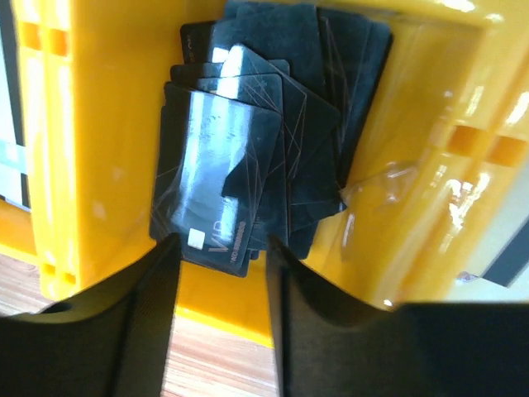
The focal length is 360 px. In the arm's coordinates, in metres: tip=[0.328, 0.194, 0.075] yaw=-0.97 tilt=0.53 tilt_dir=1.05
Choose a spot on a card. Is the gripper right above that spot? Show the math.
Card: at (220, 131)
Spot straight below the gripper: (241, 213)
Error right in the picture ≈ -0.010 m
Error up in the picture ≈ 0.041 m
Picture right, in the arm's axes = (cos(yaw), sin(yaw)) = (cos(-0.97), sin(-0.97)) = (0.565, -0.825)
Picture up, in the arm's axes = (-sin(yaw), cos(yaw)) = (0.825, 0.565)
Move = error right * picture right + error up * picture up = -0.010 * (0.565, -0.825) + 0.041 * (0.825, 0.565) = (0.028, 0.031) m
New position = tip + move = (0.328, 0.194) + (0.028, 0.031) = (0.356, 0.225) m
Length of the move = sqrt(0.028^2 + 0.031^2) = 0.042 m
Lined up (within 0.02 m)? 0.042 >= 0.02, so no
